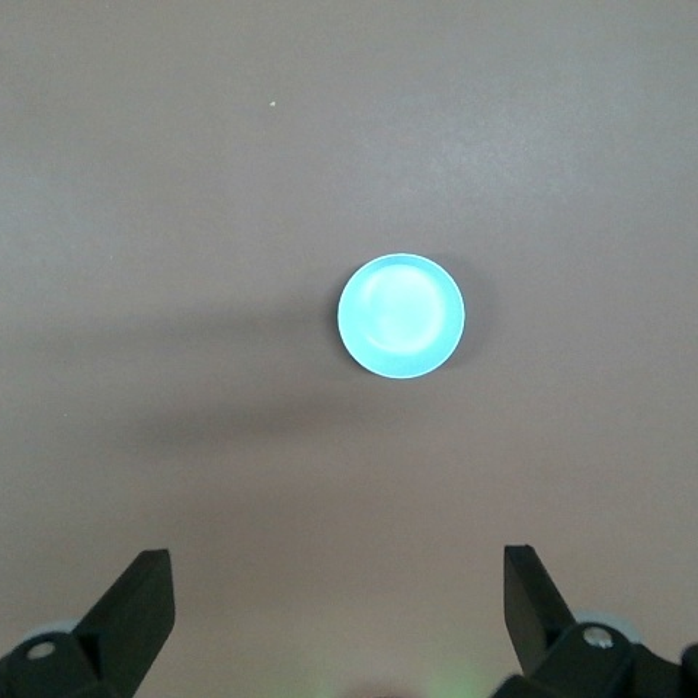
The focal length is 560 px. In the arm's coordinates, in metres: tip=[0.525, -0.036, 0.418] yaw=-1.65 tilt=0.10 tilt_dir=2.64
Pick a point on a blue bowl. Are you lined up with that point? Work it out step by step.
Blue bowl: at (402, 316)
Where the gripper would land: (377, 325)
Gap right in the image ≈ 0.024 m
Gap up in the image ≈ 0.009 m
Image right, in the arm's axes = (cos(yaw), sin(yaw)) = (cos(-1.65), sin(-1.65)) = (-0.079, -0.997)
Image up, in the arm's axes = (-sin(yaw), cos(yaw)) = (0.997, -0.079)
Move = gap right × image right + gap up × image up = 0.024 × (-0.079, -0.997) + 0.009 × (0.997, -0.079) = (0.007, -0.025) m
Goal = tip + move = (0.525, -0.036) + (0.007, -0.025) = (0.532, -0.061) m
Length of the move = √(0.007² + (-0.025)²) = 0.026 m
Lined up (within 0.02 m)? 0.026 ≥ 0.02, so no
